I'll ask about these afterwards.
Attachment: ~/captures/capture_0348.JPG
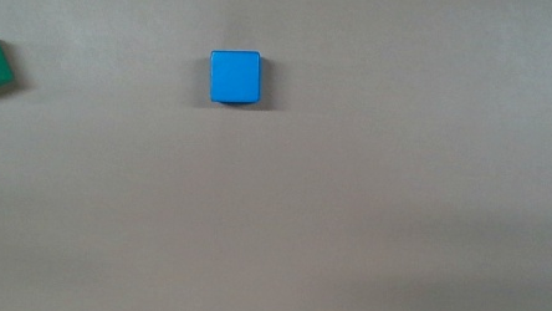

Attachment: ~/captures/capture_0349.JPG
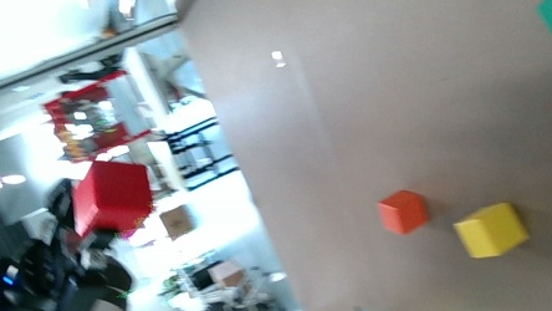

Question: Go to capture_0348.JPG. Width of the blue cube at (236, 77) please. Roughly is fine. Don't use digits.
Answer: five centimetres

